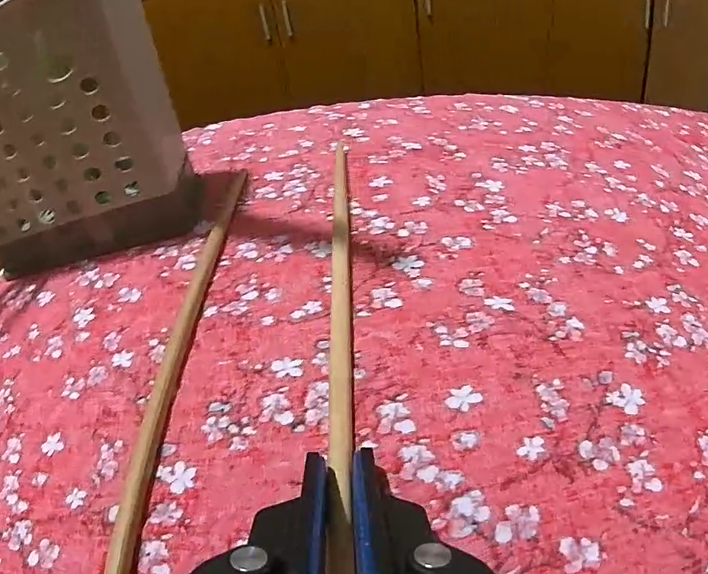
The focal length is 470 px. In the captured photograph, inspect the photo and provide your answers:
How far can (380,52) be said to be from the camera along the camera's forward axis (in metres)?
1.21

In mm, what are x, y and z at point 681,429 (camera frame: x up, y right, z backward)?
(-42, 106, -119)

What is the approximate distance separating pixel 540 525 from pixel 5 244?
0.921 feet

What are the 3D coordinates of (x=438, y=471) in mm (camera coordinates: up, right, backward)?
(-51, 24, -122)

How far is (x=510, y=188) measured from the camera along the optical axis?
0.23 m

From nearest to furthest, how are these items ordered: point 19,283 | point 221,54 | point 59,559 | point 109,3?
point 59,559 → point 109,3 → point 19,283 → point 221,54

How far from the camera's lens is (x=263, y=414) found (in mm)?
143

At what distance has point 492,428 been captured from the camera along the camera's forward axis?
0.13m

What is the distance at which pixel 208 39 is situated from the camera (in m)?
1.11

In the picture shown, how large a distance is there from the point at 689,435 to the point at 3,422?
25.5 cm

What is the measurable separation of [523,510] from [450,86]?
1382 mm

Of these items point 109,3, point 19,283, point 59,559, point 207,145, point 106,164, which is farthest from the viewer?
point 207,145

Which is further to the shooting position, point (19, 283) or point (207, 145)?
point (207, 145)

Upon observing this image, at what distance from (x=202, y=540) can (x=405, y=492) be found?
0.193ft

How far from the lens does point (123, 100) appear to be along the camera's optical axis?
0.17 meters

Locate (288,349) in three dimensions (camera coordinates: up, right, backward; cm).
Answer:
(-2.1, -2.3, -16.2)

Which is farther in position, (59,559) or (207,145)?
(207,145)

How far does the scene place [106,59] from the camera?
0.16m

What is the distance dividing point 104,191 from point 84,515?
0.15 metres

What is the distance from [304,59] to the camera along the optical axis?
3.940 feet

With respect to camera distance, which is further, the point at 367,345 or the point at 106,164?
the point at 106,164

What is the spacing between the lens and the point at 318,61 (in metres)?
1.21

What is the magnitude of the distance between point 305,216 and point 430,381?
108 millimetres
